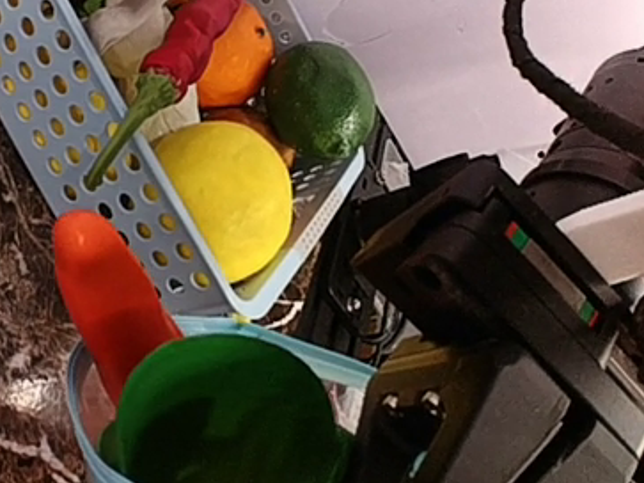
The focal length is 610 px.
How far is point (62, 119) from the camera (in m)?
0.259
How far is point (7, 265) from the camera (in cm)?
26.7
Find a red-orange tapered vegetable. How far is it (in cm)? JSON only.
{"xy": [119, 318], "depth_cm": 14.1}
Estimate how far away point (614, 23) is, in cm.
57.5
